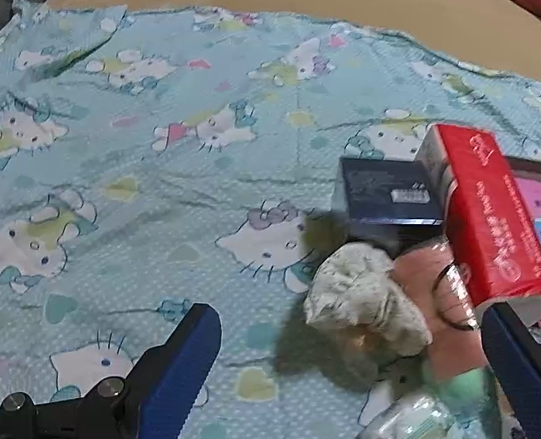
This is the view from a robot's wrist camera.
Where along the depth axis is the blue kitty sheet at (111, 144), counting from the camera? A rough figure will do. Maybe 37 centimetres.
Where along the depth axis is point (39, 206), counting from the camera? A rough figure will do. Maybe 31 centimetres.
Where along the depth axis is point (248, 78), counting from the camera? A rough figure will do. Maybe 46 centimetres.
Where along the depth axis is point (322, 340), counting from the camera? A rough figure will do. Maybe 27 centimetres.
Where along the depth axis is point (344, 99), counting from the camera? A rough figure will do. Maybe 45 centimetres.
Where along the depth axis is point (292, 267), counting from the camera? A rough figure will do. Maybe 31 centimetres.
